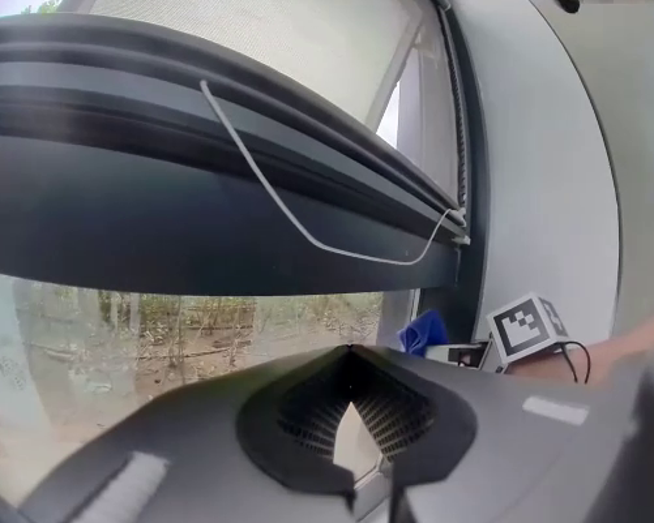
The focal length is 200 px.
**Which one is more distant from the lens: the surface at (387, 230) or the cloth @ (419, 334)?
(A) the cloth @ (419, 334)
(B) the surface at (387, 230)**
A

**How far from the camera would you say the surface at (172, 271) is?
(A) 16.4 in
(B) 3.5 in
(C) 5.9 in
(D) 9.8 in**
B

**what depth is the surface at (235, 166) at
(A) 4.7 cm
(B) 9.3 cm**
B

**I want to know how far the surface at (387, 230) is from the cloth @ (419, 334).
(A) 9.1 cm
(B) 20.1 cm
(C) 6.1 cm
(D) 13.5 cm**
B

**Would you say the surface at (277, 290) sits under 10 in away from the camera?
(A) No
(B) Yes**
B

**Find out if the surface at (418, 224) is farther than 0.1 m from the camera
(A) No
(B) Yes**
B

